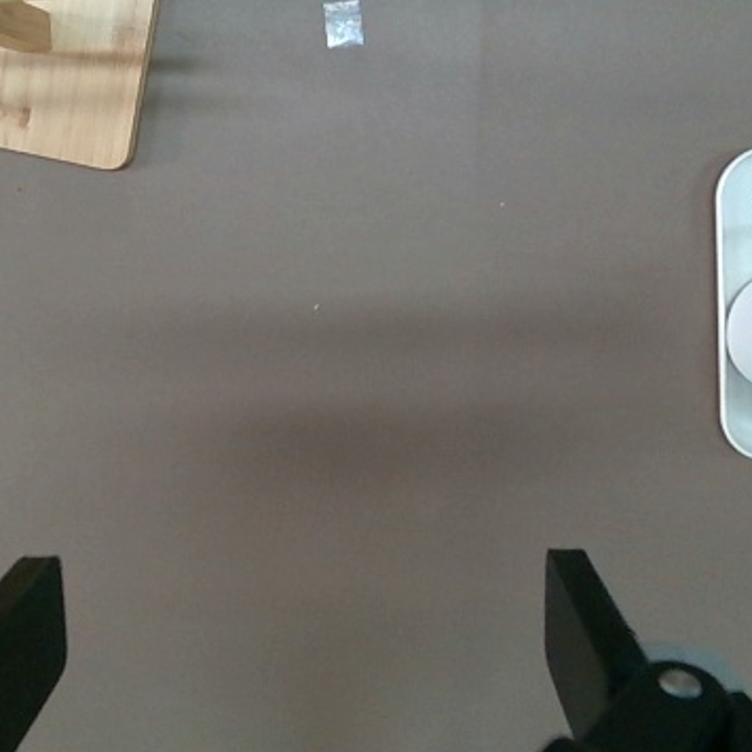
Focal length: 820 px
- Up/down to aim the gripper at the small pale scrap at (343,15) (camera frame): up
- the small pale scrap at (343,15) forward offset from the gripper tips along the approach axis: 39.2cm
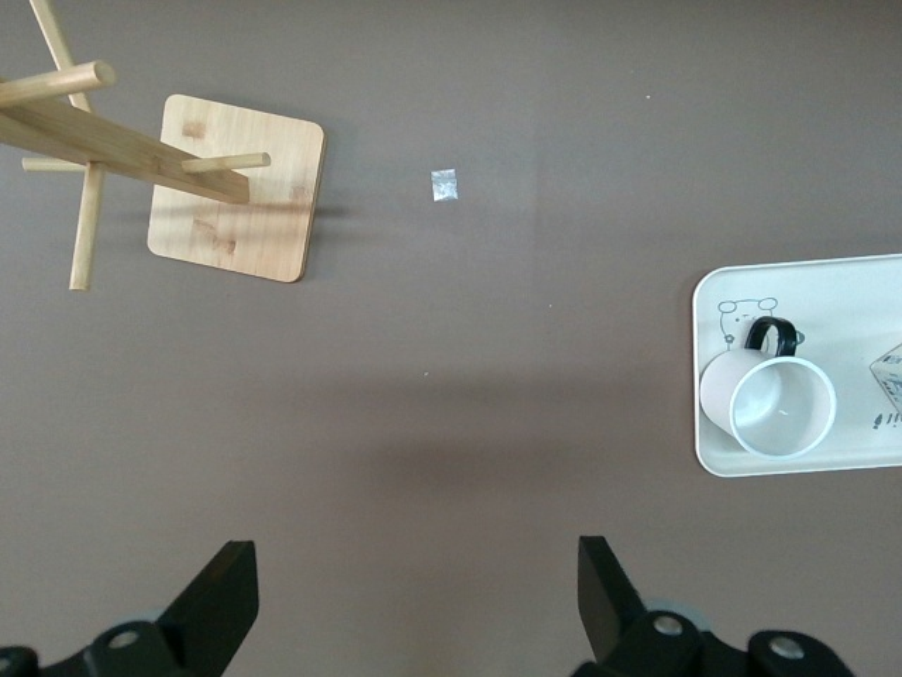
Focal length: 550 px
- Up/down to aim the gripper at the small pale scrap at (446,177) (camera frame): up
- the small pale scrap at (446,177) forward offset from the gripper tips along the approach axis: 39.1cm
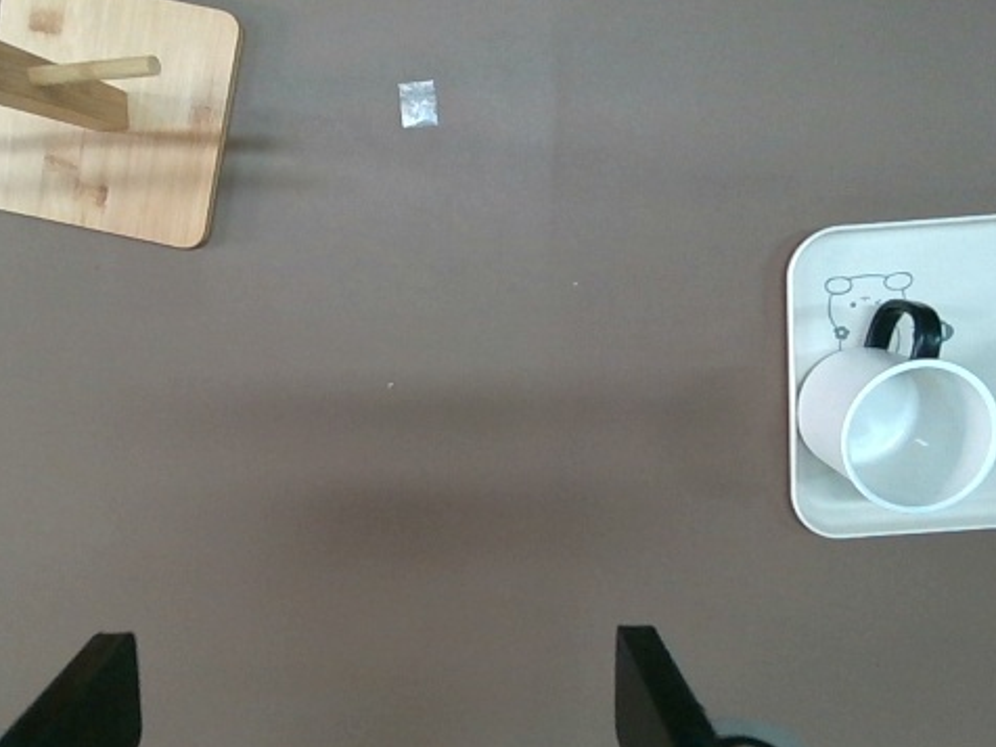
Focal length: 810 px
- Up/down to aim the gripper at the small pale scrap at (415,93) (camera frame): up
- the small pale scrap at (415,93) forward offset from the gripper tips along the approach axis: 39.1cm
